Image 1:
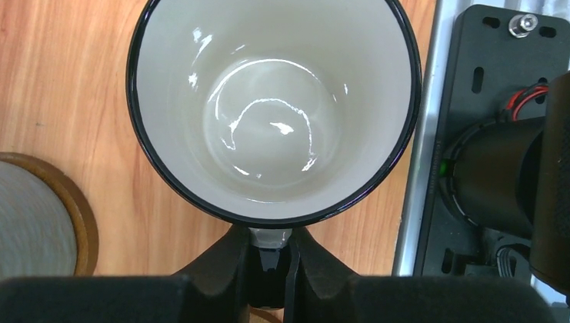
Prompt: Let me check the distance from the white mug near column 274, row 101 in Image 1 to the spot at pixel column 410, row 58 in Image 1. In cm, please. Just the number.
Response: 5.2

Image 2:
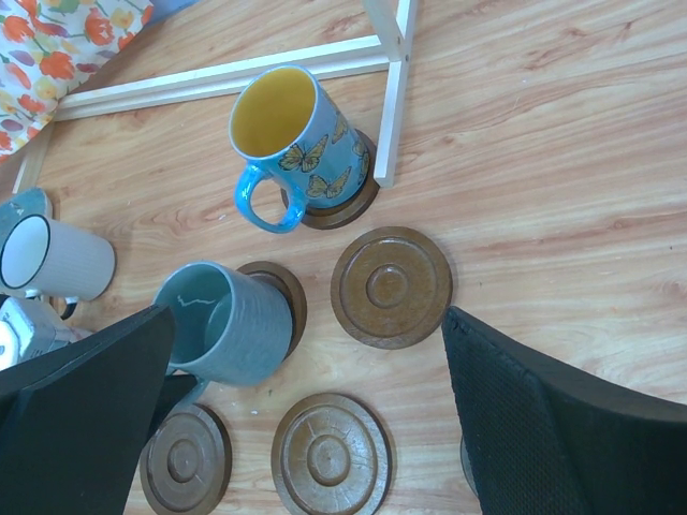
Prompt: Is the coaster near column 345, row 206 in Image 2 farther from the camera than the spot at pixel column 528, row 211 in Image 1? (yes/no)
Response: yes

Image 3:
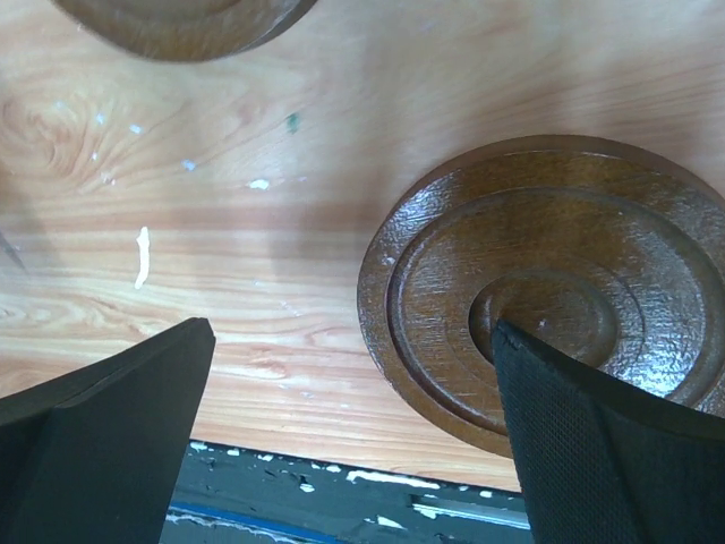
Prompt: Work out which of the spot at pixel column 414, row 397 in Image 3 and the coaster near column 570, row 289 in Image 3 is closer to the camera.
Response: coaster near column 570, row 289 in Image 3

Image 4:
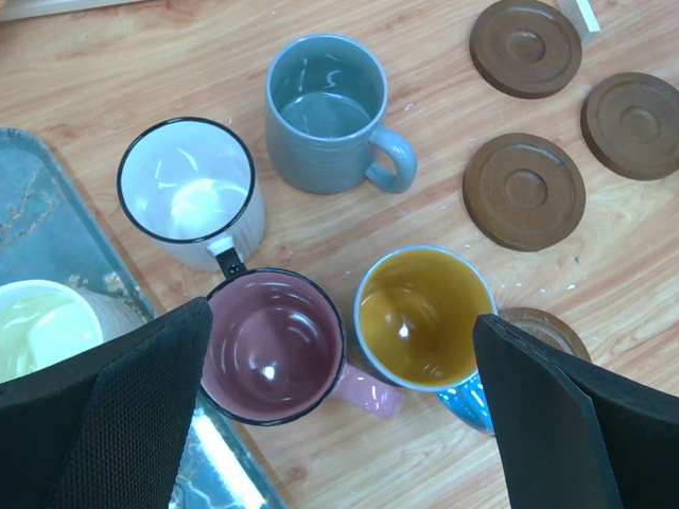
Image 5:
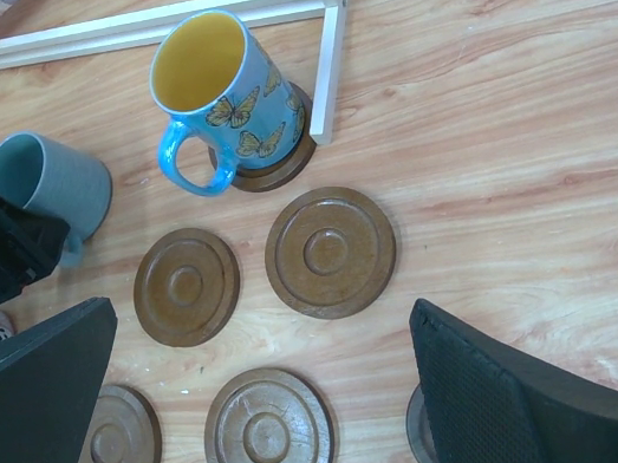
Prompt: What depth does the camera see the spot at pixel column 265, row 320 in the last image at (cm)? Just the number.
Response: 43.1

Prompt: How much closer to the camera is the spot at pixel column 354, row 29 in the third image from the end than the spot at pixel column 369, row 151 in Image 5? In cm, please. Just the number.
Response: 31.7

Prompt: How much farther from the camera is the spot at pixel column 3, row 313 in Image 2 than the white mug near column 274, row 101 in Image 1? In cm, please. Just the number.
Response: 12.7

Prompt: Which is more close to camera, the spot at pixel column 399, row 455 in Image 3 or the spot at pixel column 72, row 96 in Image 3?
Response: spot at pixel column 72, row 96 in Image 3

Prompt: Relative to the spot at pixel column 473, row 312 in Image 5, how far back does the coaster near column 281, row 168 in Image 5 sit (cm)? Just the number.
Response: 7.7

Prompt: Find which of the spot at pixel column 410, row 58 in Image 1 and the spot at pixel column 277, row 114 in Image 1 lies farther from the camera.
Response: spot at pixel column 277, row 114 in Image 1

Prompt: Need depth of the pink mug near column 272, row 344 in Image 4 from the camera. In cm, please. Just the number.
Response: 36.3

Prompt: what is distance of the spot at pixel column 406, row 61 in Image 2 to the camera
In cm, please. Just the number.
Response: 46.1

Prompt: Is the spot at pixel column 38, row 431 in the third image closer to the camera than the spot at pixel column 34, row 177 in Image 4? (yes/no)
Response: yes

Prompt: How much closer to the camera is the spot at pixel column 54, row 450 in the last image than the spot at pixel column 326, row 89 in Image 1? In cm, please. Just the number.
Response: 2.5

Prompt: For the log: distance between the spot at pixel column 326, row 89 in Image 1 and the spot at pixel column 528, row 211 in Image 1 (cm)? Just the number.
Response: 10.1

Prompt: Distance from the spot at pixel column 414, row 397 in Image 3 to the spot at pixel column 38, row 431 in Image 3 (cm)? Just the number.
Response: 11.3

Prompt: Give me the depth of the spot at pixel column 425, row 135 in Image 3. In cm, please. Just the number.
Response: 12.9

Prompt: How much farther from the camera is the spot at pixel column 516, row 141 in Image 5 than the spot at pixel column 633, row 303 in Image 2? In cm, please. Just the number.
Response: 5.6

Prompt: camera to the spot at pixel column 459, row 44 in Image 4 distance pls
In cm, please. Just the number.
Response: 45.2

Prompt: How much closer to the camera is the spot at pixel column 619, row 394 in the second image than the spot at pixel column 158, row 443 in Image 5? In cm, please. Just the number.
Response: 35.0

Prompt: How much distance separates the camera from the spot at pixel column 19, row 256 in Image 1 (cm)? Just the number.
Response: 14.1

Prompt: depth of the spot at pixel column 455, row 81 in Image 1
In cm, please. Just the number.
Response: 20.3

